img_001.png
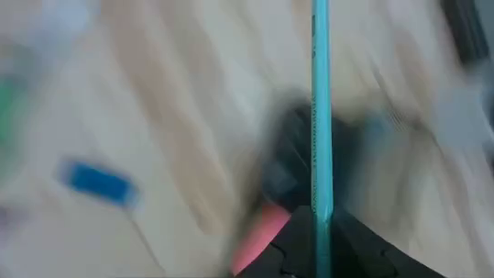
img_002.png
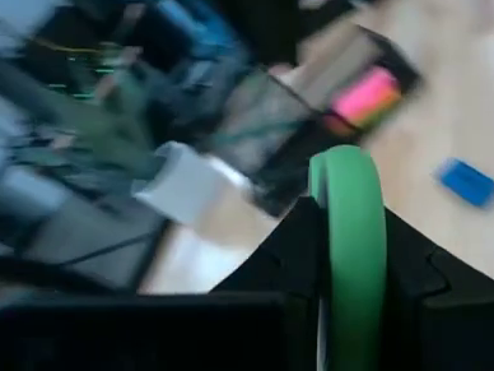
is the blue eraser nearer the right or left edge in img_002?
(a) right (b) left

a

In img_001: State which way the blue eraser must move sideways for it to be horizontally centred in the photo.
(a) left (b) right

b

